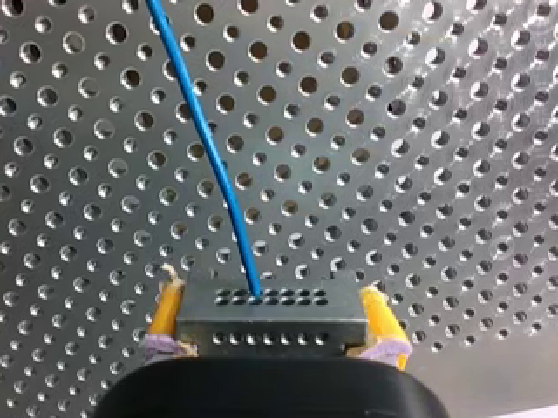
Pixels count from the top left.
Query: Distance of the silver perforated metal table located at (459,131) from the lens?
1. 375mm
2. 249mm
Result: 2. 249mm
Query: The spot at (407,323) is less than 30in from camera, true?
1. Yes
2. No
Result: 1. Yes
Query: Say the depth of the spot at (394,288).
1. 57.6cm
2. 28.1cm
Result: 2. 28.1cm
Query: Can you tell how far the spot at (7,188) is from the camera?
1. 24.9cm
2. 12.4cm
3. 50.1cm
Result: 1. 24.9cm
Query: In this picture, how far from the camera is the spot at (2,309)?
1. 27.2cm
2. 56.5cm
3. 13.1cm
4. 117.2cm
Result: 1. 27.2cm
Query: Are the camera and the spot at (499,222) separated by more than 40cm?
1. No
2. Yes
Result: 1. No
